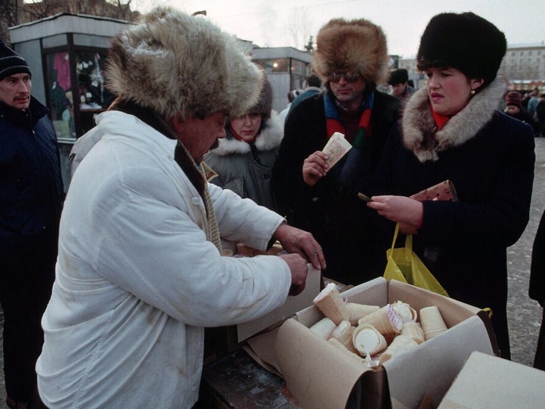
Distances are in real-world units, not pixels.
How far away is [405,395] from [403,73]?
709 centimetres

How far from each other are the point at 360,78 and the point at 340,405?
83.8 inches

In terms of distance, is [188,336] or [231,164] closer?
[188,336]

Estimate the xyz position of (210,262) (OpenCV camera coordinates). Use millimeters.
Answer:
(-157, 147, 1028)

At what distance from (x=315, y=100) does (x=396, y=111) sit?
1.77 ft

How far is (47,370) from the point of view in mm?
1186

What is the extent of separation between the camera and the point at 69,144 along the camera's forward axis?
6.84 meters

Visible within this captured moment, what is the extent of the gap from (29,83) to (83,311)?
8.50ft

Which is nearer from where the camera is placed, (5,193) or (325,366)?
(325,366)

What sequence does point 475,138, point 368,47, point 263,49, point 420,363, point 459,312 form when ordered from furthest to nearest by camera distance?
point 263,49 → point 368,47 → point 475,138 → point 459,312 → point 420,363

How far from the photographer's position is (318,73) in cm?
272

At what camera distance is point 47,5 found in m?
10.4

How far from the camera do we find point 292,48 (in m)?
14.2

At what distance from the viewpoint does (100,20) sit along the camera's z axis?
21.3 feet

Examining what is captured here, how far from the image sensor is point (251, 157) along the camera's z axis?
291 centimetres

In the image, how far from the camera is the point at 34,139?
9.27 ft

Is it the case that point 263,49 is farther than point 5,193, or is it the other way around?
point 263,49

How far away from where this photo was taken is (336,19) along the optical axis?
109 inches

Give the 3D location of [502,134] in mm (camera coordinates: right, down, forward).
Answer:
(976, -298, 1706)

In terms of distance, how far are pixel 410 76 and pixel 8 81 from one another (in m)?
40.0

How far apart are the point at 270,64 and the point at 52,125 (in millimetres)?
12301

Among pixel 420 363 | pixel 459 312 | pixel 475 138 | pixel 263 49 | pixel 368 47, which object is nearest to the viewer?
pixel 420 363

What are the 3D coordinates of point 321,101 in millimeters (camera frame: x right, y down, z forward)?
(331, -694, 2737)
